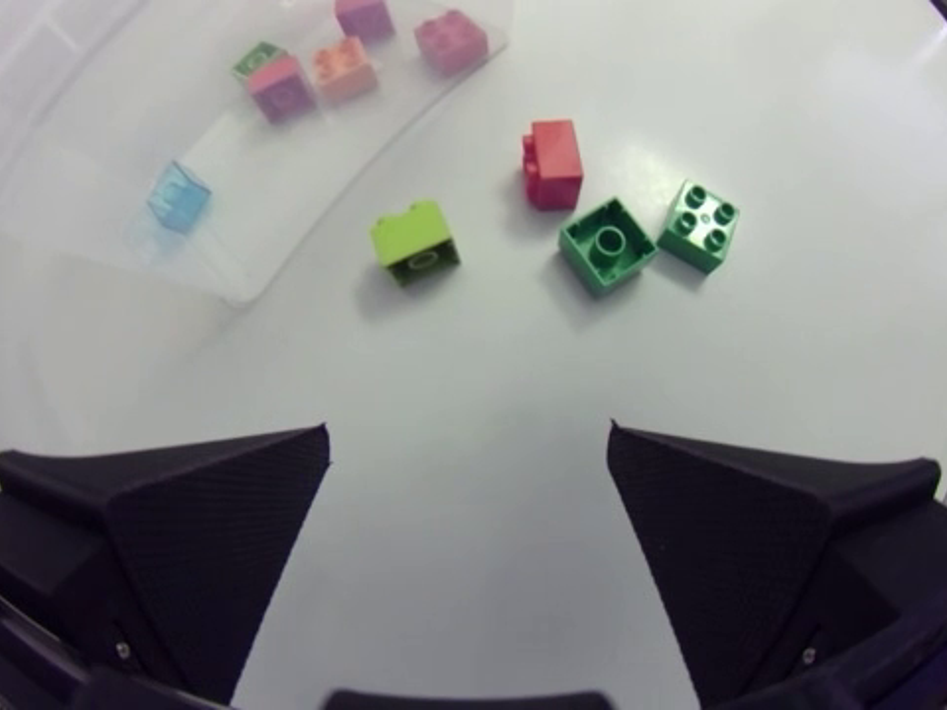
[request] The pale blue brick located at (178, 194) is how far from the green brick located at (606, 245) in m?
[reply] 0.175 metres.
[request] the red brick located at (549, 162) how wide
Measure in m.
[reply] 0.026 metres.
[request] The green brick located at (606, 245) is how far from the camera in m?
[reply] 0.191 metres.
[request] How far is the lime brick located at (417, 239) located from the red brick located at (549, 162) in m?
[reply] 0.066 metres.
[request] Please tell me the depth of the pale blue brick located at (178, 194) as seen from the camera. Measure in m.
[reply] 0.127 metres.
